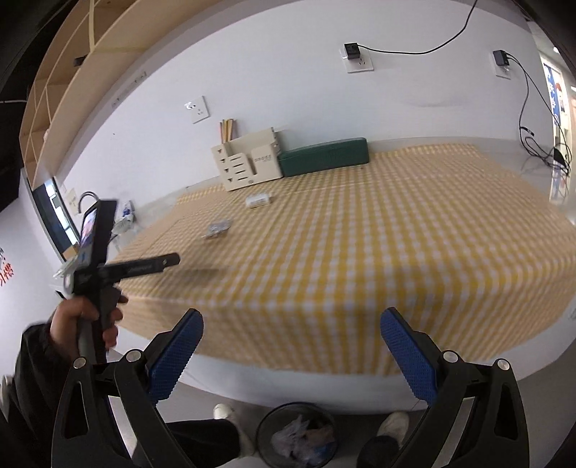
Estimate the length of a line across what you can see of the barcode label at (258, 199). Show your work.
Real span ~ 6.5 cm
Endpoints: (245, 203), (272, 197)
Span in the image = sqrt((272 - 245)**2 + (203 - 197)**2) = 28 px
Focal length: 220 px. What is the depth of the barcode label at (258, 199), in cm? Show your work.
Distance = focal length * real span / span in the image = 220 * 6.5 / 28 = 51.1 cm
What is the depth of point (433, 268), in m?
0.208
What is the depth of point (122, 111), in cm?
68.6
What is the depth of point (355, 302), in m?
0.213
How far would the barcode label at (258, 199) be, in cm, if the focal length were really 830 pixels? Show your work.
Distance = focal length * real span / span in the image = 830 * 6.5 / 28 = 192.7 cm
